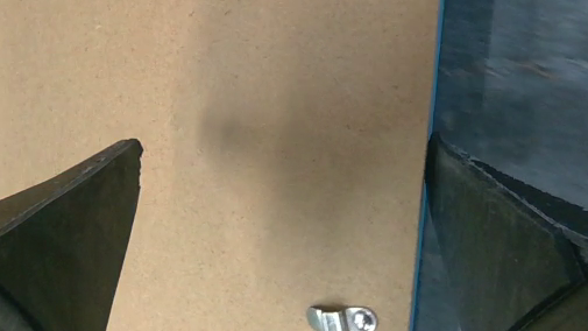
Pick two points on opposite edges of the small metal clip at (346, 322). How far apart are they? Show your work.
True size ≈ 2.4 cm
Edge pixels: (309, 322), (376, 322)
Size in the image = 376 - 309 = 67 px
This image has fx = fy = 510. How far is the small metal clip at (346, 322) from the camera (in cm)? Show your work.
Depth = focal length * true size / size in the image = 510 * 2.4 / 67 = 18.3 cm
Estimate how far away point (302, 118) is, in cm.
17.1
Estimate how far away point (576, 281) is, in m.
0.07
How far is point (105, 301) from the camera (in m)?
0.12
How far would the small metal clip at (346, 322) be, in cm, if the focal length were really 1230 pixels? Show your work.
Depth = focal length * true size / size in the image = 1230 * 2.4 / 67 = 44.1 cm
